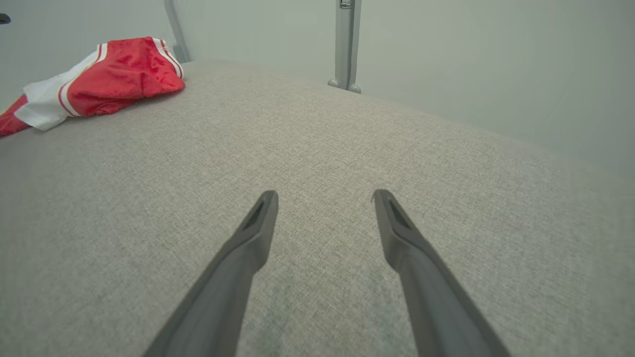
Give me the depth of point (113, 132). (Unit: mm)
roughly 287 mm
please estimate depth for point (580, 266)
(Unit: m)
roughly 0.142 m
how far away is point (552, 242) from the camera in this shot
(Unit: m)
roughly 0.155 m
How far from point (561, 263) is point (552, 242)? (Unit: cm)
roughly 1.5 cm
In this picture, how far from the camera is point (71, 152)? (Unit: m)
roughly 0.264 m
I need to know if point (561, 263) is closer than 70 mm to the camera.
no
